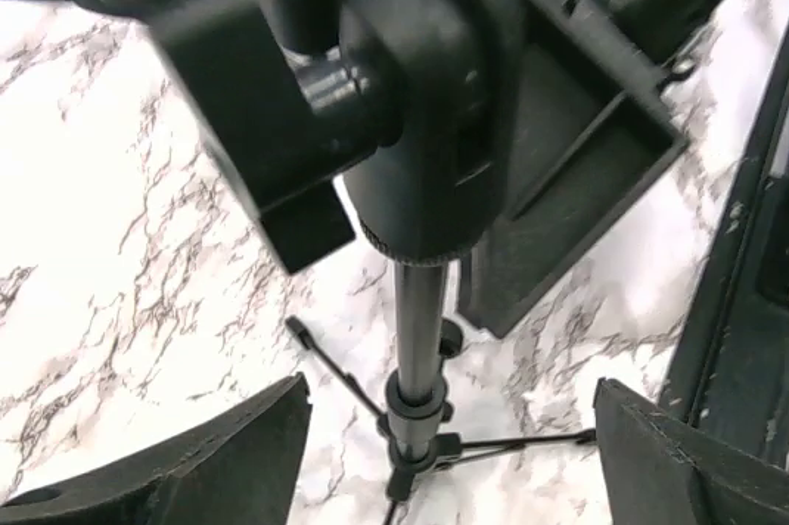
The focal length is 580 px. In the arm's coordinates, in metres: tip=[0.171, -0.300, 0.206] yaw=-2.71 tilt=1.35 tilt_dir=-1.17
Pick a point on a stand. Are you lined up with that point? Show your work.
Stand: at (421, 450)
Spot straight below the gripper: (451, 393)
Error right in the image: about -0.007 m
Error up in the image: about 0.011 m (measured in the arm's xy plane; from this camera angle, the point appears below the landing spot)
Image right, in the arm's axes = (cos(yaw), sin(yaw)) = (cos(-2.71), sin(-2.71)) = (-0.908, -0.418)
Image up, in the arm's axes = (-sin(yaw), cos(yaw)) = (0.418, -0.908)
Move = error right * image right + error up * image up = -0.007 * (-0.908, -0.418) + 0.011 * (0.418, -0.908) = (0.011, -0.007) m
Target = tip + move = (0.171, -0.300) + (0.011, -0.007) = (0.182, -0.307) m
Distance to move = sqrt(0.011^2 + (-0.007)^2) = 0.013 m
Lined up (within 0.02 m)? 0.013 < 0.02, so yes
